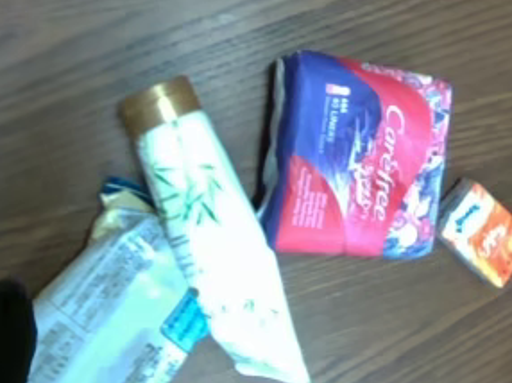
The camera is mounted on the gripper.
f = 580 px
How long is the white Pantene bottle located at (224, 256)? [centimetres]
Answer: 19.8cm
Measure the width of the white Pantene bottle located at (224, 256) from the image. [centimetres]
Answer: 5.3cm
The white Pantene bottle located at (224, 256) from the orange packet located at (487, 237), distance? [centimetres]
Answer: 21.2cm
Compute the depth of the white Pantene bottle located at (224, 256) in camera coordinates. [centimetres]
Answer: 36.4cm
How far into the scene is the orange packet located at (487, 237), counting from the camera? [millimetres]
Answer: 457mm
